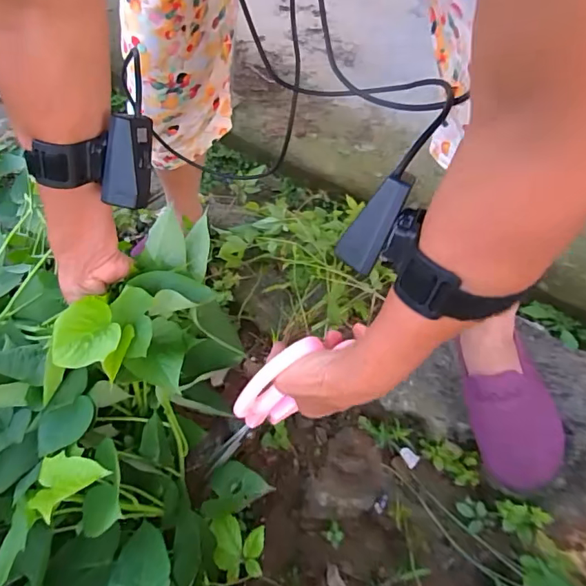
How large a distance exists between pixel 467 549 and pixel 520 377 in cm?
19.4

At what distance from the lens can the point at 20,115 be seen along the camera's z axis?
0.987ft

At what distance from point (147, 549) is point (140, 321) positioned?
172mm

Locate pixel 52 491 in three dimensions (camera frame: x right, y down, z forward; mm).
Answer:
(-187, 147, 378)

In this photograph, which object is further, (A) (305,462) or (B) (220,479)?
(A) (305,462)

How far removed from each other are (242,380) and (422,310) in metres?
0.45

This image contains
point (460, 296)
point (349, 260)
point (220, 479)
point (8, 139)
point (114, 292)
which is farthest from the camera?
point (8, 139)

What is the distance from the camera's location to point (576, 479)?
590 mm

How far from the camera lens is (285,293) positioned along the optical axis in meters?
0.76

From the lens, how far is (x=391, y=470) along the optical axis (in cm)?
64.0

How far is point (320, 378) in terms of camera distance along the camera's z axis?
37.9cm

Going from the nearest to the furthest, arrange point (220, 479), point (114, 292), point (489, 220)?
point (489, 220) < point (114, 292) < point (220, 479)

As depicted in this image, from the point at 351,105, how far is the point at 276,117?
315 millimetres

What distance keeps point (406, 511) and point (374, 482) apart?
4.3 cm

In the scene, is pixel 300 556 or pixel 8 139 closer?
pixel 300 556

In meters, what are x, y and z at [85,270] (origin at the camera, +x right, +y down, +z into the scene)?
(-0.182, -0.022, 0.400)

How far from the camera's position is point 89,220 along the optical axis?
378mm

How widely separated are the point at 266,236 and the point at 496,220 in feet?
1.95

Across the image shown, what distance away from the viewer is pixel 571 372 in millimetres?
658

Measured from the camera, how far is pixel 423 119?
6.802 feet

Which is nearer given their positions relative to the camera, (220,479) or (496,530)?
(220,479)

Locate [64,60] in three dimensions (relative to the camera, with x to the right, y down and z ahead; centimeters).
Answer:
(-15.3, -15.6, 28.2)

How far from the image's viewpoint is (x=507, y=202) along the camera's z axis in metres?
0.24
